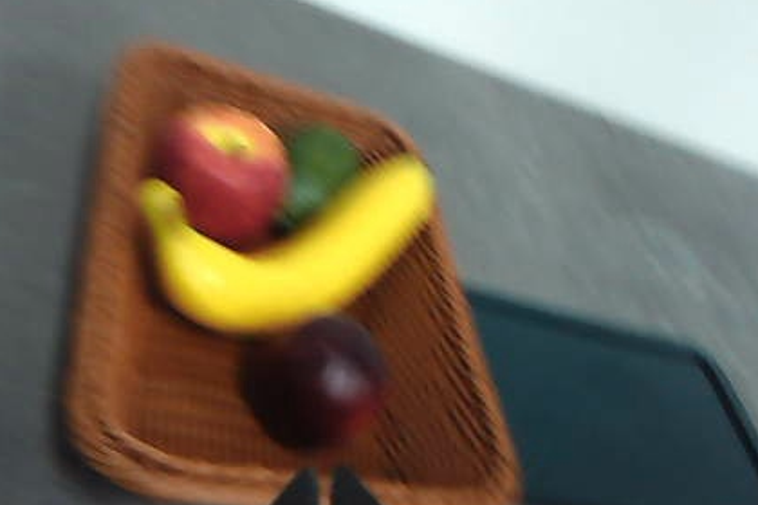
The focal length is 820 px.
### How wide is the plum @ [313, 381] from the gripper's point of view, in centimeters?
6.8 centimeters or so.

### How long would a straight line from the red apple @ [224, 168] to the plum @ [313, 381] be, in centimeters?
I'd say 11.6 centimeters.

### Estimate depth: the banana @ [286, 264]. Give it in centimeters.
It's roughly 40.5 centimeters from the lens.

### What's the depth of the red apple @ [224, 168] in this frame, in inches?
Its depth is about 15.6 inches.

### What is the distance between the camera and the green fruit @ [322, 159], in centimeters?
Maybe 46.0 centimeters.

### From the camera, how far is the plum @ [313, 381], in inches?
About 13.9 inches.

